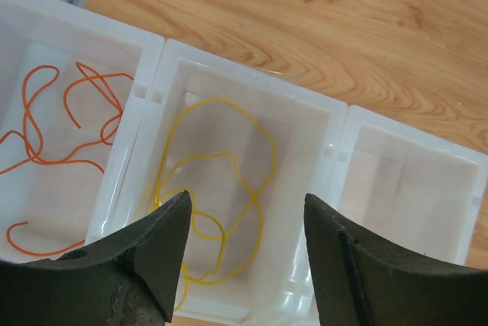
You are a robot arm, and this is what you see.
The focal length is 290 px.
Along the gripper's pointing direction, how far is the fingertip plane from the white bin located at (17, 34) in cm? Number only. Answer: 11.8
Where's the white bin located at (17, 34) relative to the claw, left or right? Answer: left
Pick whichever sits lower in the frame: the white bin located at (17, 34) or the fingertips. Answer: the fingertips
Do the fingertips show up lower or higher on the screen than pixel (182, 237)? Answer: higher
